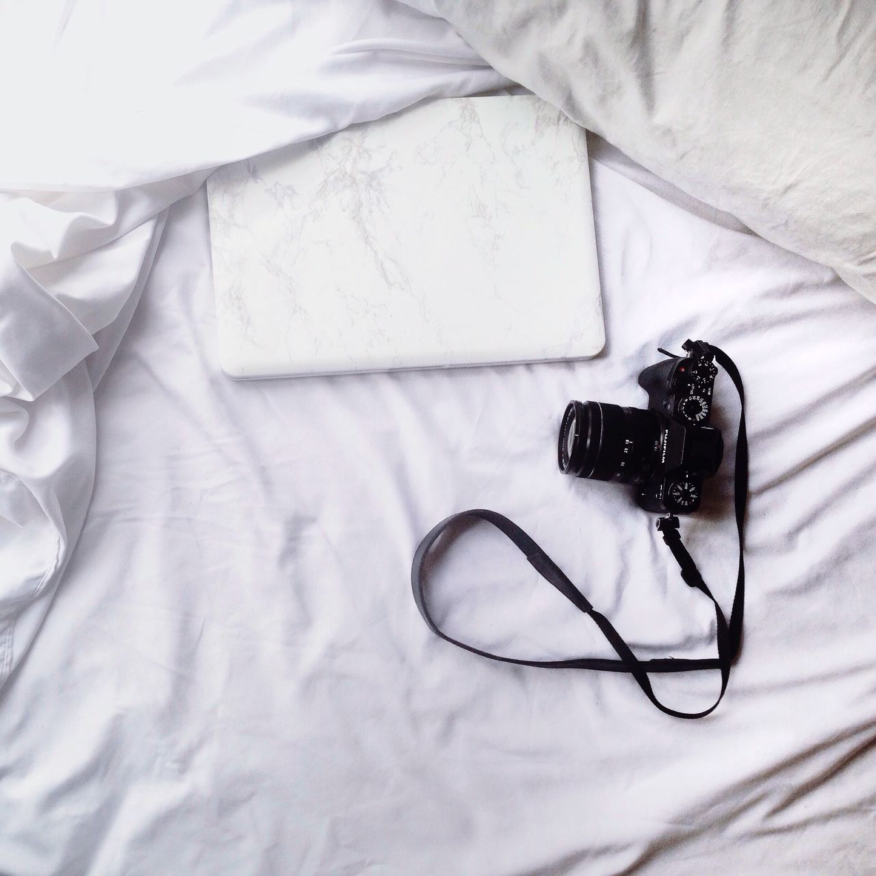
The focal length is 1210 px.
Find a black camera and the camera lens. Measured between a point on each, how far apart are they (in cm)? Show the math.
Black camera: pixel (651, 435), depth ≈ 97.6 cm
Camera lens: pixel (609, 441), depth ≈ 95.8 cm
Difference in the image plane ≈ 3.7 cm
Depth difference = 97.6 − 95.8 = 1.8 cm
Total distance = √(difference in the image plane² + depth difference²) = √(3.7² + 1.8²) = 4.1 cm
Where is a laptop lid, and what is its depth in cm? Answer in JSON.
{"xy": [410, 246], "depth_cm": 99.3}
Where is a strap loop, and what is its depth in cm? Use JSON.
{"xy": [579, 599], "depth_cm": 97.9}
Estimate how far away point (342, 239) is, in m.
0.988
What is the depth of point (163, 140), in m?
0.952
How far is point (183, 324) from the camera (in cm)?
99.3
